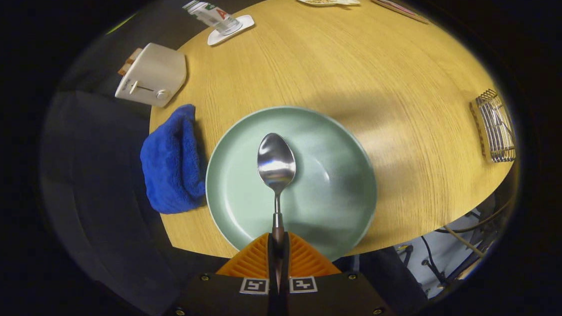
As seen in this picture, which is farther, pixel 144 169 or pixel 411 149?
pixel 144 169

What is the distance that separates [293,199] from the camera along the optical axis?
0.553 ft

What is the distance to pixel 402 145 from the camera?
0.134 metres

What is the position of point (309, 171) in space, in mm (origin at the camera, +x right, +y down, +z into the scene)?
(29, 16, 164)

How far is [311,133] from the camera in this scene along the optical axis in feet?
0.532

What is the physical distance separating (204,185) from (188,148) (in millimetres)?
63

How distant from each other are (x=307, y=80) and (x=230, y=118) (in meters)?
0.120

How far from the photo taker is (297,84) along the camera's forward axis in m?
0.190

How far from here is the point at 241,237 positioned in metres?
0.179

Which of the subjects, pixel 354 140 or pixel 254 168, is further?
pixel 254 168

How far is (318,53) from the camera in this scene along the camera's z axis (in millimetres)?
186

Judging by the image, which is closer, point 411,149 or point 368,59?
point 411,149

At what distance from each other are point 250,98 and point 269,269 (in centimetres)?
22.3

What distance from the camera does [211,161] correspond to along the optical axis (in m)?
0.188

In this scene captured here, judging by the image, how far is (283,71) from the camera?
20.1cm

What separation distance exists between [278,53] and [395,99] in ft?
0.614

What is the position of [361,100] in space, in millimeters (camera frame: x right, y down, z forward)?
(88, -74, 156)
